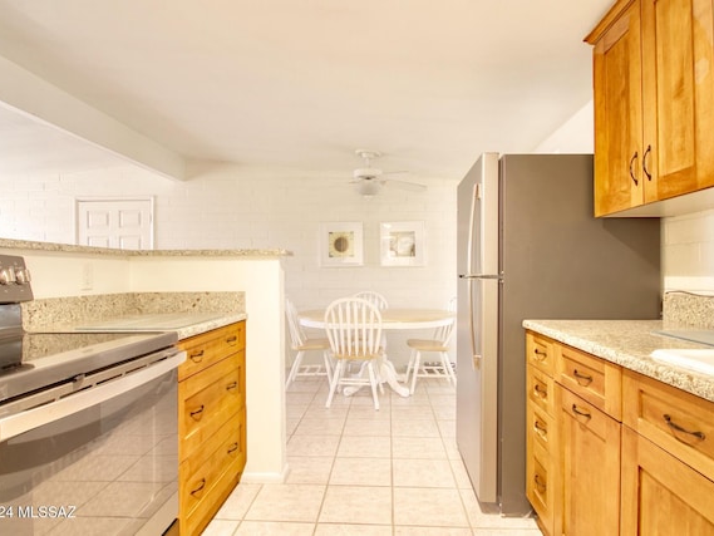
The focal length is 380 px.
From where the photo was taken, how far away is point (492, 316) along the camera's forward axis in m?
1.67

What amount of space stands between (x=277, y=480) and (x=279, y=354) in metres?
0.65

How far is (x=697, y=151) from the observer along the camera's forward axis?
1066 millimetres

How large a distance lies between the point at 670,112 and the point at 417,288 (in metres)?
3.27

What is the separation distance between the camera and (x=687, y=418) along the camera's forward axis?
0.79 metres

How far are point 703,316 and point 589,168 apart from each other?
2.39 feet

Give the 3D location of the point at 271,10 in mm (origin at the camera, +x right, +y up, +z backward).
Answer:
(-373, 1131, -1681)

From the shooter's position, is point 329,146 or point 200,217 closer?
point 329,146

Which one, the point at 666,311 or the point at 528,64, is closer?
the point at 666,311

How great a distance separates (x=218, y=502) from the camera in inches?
68.5

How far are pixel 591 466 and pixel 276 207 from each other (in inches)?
153

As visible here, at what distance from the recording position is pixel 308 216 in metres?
4.41

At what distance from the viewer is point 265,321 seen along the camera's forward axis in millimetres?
1998

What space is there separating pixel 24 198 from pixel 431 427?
5007 millimetres

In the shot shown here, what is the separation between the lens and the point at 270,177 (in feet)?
14.5

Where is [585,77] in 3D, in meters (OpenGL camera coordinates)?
(1.24, 1.03, -2.02)

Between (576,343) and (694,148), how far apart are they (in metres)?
0.67

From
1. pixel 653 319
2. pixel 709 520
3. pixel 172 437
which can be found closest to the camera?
pixel 709 520

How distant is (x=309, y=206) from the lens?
4.41m

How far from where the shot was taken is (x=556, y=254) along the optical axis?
1630 millimetres

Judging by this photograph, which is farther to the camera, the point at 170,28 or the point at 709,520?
the point at 170,28

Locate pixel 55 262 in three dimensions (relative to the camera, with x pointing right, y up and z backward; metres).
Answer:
(-1.15, 0.02, -1.48)

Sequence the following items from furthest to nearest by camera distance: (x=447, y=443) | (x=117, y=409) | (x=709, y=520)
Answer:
(x=447, y=443) > (x=117, y=409) > (x=709, y=520)
